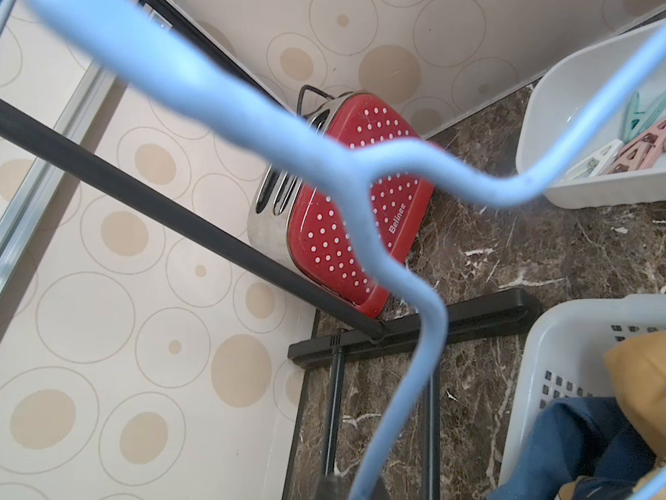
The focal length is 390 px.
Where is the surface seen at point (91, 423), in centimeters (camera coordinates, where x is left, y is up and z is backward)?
(28.5, -19.3, -45.8)

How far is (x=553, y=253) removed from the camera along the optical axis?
0.415 metres

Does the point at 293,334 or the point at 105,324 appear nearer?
the point at 105,324

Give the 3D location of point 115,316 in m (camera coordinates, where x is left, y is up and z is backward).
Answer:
(0.279, -0.081, -0.505)

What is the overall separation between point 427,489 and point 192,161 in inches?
21.46

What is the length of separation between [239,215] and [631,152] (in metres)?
0.544

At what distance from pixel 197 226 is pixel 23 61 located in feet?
1.180

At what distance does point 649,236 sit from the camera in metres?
0.353

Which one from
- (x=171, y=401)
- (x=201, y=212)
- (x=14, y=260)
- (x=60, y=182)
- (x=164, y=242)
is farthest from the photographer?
(x=201, y=212)

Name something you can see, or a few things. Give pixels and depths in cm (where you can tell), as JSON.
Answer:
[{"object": "blue hanger", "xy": [184, 69]}, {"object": "clothespins", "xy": [655, 135], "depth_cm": 37.6}]

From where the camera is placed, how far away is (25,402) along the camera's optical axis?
16.67 inches

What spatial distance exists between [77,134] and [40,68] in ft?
0.327

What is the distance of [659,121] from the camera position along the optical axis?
37.8 cm

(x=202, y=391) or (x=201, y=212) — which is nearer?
(x=202, y=391)

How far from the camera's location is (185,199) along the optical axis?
2.006 feet

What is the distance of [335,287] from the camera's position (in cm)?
51.7

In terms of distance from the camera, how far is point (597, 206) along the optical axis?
1.286 ft

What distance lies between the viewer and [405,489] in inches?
16.59
